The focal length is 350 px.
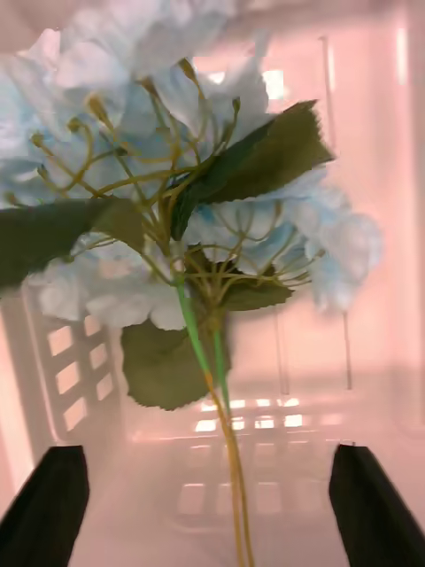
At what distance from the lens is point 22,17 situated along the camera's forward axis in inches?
8.14

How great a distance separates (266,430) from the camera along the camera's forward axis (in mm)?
278

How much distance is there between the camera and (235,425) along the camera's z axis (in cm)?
28.2

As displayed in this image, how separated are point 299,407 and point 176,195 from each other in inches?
7.57

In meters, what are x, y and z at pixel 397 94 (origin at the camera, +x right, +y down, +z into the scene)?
(0.128, -0.130, 0.235)

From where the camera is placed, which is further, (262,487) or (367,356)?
(367,356)

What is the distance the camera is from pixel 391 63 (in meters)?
0.234

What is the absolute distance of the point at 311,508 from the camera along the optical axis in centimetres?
20.9

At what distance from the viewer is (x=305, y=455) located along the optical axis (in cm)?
25.2

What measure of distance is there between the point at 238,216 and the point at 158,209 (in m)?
0.048

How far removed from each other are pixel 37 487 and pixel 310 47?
0.946ft

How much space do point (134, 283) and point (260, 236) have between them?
8.5 centimetres

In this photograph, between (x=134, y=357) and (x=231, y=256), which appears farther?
(x=134, y=357)

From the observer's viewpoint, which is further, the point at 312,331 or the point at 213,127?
the point at 312,331

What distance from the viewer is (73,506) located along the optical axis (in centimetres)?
10.7

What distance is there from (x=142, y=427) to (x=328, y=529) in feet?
0.512

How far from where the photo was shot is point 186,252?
0.214 m

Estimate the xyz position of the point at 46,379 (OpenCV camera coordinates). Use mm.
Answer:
(-101, 59, 213)

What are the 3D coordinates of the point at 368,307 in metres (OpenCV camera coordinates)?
(0.119, 0.018, 0.259)

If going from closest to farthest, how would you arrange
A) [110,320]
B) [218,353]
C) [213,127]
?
[213,127] < [110,320] < [218,353]

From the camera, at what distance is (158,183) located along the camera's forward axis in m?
0.195

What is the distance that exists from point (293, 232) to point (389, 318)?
0.361ft

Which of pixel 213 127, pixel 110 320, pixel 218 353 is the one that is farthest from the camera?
pixel 218 353
